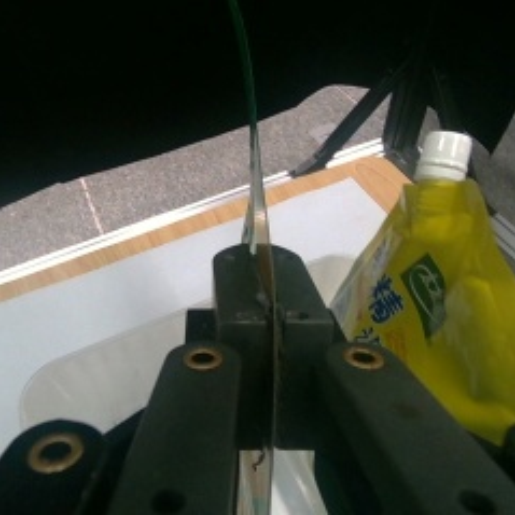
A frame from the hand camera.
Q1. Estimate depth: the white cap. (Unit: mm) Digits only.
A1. 204

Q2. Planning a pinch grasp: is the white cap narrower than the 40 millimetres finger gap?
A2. Yes

